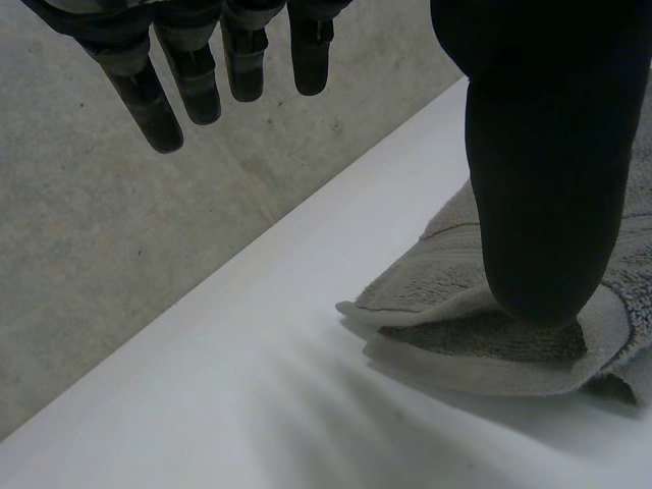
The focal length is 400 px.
Can you tell if the spot at pixel column 220, row 267 is closer to the camera than the spot at pixel column 93, row 193?
No
Range to the spot at pixel column 425, row 175? [mm] No need to be exact. Answer in a sentence.
I'd estimate 514 millimeters.
Find the depth of the spot at pixel column 120, row 269. [mm] No need to be exact. Tell me briefly.
621 millimeters.
Find the distance between the spot at pixel column 49, row 252 and the camera. [mm] No need to be exact. Answer in a sentence.
It's roughly 574 millimeters from the lens.
Tell me how far into the scene the spot at pixel column 365, row 39 sits, measured from the camera. [mm] No need to be exact. Tell me briefly.
787 millimeters.
Depth to the spot at pixel column 20, row 160, please. [mm] No need to be exact. Answer in a sentence.
I'd say 546 millimeters.
